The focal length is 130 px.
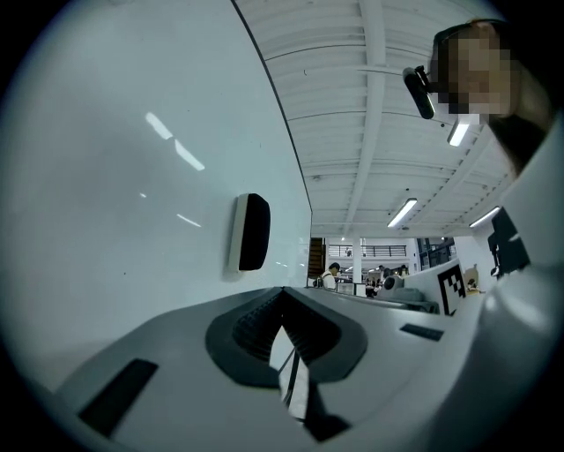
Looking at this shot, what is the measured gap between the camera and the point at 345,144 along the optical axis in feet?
4.733

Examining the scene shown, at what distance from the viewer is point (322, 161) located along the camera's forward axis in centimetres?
175.2

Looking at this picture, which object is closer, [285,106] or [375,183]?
[285,106]

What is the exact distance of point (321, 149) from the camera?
5.183 feet

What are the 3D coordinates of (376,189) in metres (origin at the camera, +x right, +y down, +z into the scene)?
(1.656, -0.641, 2.022)

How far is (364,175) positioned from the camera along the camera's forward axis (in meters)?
1.813

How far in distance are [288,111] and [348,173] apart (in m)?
1.246

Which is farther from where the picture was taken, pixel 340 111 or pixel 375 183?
pixel 375 183

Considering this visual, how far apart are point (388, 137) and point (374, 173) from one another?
63.3 centimetres

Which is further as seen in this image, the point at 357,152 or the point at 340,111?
the point at 357,152

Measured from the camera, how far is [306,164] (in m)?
1.854

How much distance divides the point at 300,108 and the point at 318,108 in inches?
7.30

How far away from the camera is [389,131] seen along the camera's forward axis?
111.4 cm

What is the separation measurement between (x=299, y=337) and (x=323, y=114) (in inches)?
67.93

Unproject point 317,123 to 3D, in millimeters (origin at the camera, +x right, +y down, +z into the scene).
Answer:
(393, -1157, 1258)

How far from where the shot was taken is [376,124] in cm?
108.8

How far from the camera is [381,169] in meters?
1.644
